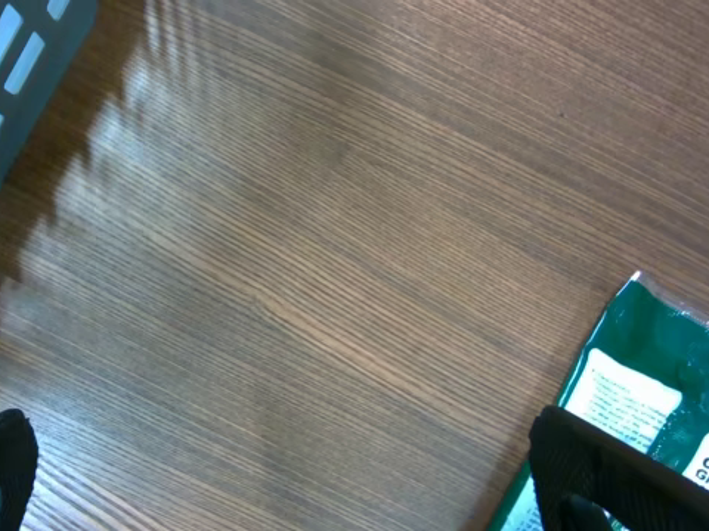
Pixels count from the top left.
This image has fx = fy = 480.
Give the pixel coordinates of the green package. Answer: <684, 398>
